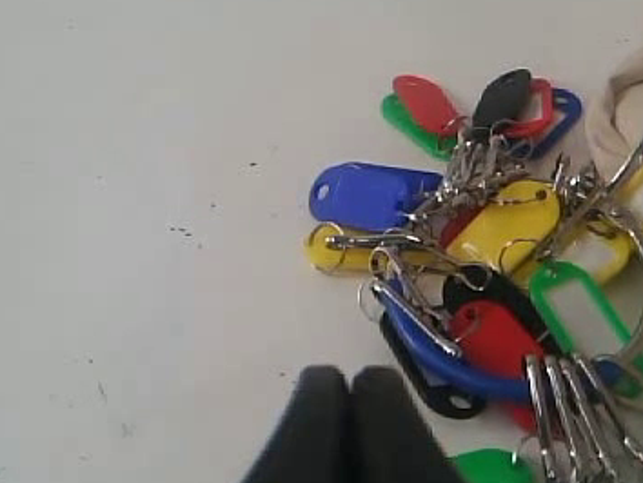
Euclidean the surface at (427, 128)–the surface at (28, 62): 0.184m
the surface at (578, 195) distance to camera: 0.297m
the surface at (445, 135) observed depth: 0.336m
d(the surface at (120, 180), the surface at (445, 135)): 0.125m
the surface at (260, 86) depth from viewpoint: 0.377m
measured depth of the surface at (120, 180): 0.340m
